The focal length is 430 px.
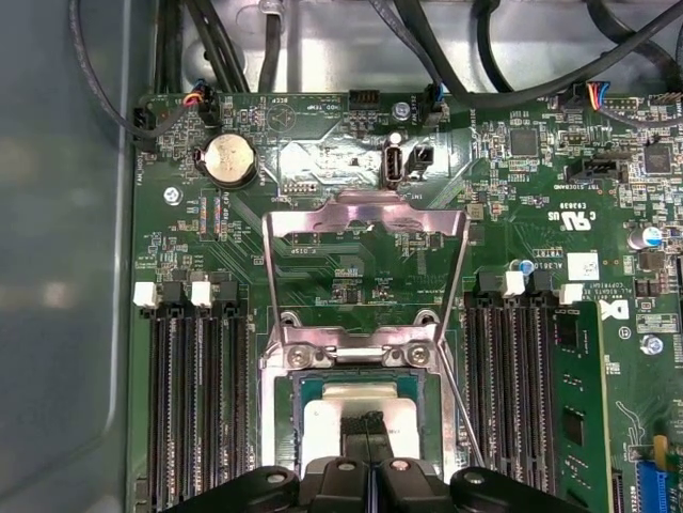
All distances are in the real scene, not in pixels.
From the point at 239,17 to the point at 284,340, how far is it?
0.152 metres

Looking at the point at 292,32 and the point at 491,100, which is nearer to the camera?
the point at 491,100

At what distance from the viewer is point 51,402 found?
124mm

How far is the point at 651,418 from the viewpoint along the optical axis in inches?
6.67

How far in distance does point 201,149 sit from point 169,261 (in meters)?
0.047

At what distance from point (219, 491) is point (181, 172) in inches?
4.92

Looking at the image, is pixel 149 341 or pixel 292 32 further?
pixel 292 32

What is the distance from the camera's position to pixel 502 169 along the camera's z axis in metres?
0.177

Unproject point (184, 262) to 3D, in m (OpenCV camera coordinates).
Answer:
(-0.062, 0.001, 0.170)

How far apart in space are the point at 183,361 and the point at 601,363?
0.149 m

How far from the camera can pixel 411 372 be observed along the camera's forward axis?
16.3cm

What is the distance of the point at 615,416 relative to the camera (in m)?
0.169

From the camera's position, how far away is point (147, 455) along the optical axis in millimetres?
161

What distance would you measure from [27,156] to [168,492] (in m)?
0.127

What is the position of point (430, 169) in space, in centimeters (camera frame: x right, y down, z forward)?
(3.8, -3.8, 17.7)

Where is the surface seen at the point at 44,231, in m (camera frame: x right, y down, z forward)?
(-0.086, -0.009, 0.122)

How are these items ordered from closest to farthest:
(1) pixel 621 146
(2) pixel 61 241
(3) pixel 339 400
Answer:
(2) pixel 61 241 < (3) pixel 339 400 < (1) pixel 621 146

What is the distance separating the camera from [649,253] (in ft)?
0.565

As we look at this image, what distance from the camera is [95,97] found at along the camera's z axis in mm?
150

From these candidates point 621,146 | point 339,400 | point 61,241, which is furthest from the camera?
point 621,146

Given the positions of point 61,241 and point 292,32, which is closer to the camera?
point 61,241

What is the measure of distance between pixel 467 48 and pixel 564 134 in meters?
0.059

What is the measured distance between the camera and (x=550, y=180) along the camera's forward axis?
0.582 feet
